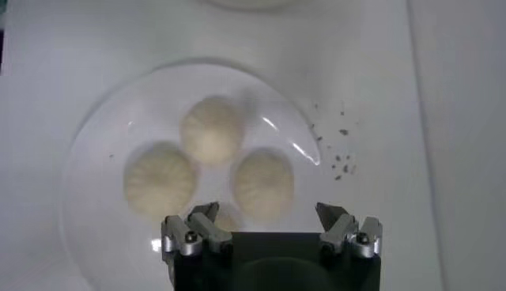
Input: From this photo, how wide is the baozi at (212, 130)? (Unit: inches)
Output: 3.3 inches.
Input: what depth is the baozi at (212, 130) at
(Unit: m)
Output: 0.331 metres.
